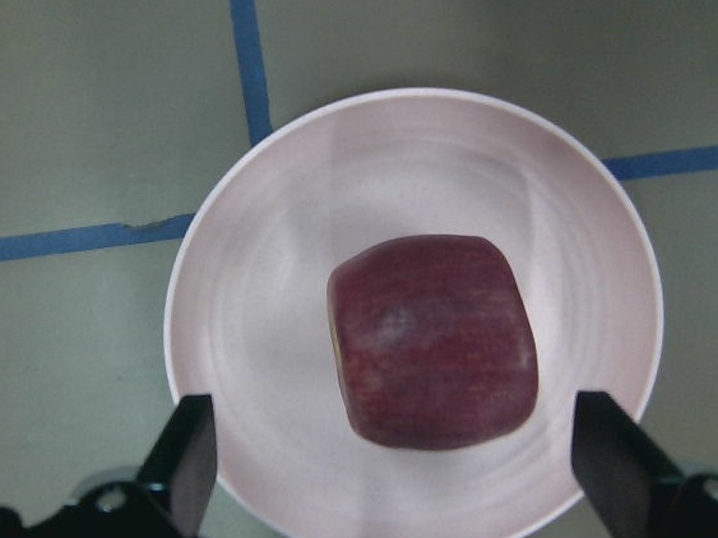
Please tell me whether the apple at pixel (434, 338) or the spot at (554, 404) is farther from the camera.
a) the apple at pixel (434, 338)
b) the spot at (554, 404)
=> b
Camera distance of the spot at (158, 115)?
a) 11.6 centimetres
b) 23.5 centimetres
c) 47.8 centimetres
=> b
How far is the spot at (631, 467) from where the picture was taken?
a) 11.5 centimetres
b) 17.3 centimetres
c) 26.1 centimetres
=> a
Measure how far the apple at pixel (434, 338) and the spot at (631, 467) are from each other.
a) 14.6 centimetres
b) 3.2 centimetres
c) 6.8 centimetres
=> c
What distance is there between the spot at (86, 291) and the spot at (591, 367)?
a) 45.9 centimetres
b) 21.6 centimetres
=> b
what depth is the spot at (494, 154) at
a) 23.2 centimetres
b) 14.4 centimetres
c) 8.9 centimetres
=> a
